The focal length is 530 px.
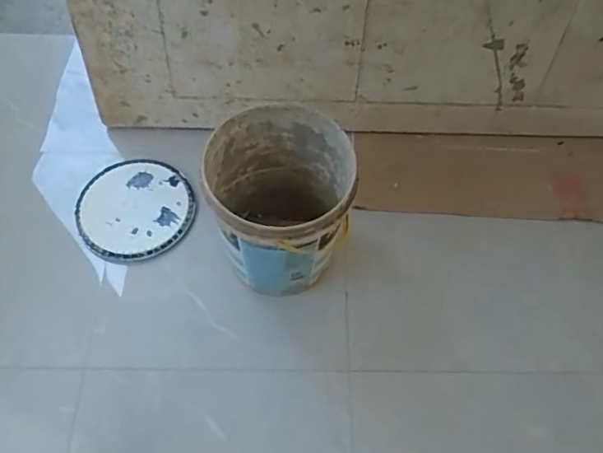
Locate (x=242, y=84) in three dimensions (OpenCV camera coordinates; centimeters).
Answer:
(-16.1, -38.6, 143.5)

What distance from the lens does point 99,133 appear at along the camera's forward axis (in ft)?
5.039

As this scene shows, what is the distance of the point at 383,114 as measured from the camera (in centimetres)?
149.4

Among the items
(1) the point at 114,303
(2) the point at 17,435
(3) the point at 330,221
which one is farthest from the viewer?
(1) the point at 114,303

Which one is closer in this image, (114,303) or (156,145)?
(114,303)

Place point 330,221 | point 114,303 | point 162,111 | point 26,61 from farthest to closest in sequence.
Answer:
point 26,61 > point 162,111 > point 114,303 > point 330,221

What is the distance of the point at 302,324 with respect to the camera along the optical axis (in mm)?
1269

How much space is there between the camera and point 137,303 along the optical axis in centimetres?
129.3

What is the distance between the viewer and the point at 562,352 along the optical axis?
126.2 centimetres

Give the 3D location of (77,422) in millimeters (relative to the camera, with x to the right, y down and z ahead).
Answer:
(-488, 426, 1151)

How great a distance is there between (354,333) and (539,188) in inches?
26.93

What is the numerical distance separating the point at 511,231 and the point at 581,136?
0.405m

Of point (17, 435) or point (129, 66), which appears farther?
point (129, 66)

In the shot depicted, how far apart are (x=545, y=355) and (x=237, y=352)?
28.70 inches

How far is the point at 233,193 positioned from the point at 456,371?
0.680 meters

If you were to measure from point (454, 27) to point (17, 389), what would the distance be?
4.364 feet

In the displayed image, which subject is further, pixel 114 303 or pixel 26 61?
pixel 26 61

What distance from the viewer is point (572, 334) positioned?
128.9 cm

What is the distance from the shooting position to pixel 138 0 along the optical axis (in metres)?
1.254

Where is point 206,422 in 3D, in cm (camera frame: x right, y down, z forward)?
(-21.0, 42.9, 115.9)

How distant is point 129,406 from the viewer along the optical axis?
1.166m

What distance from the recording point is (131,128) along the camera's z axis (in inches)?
60.10

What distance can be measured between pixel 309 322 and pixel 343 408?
0.690ft
